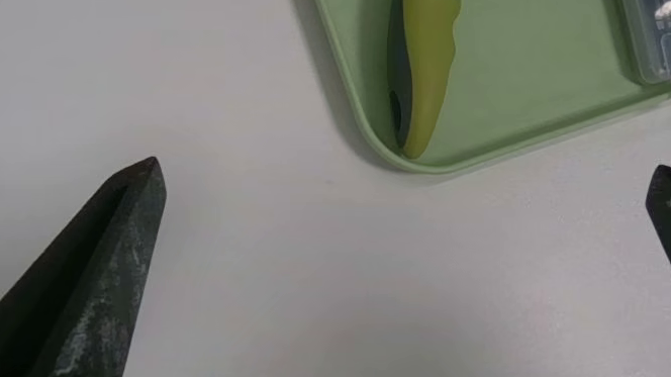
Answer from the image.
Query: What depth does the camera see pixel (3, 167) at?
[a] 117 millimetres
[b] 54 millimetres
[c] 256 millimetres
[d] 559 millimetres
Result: c
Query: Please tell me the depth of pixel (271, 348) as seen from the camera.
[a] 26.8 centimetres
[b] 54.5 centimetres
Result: a
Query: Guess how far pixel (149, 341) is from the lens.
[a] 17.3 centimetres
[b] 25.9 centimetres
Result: b
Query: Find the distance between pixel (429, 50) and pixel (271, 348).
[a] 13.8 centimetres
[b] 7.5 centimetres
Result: a
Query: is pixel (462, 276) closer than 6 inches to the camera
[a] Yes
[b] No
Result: b
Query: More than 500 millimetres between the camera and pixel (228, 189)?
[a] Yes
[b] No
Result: b
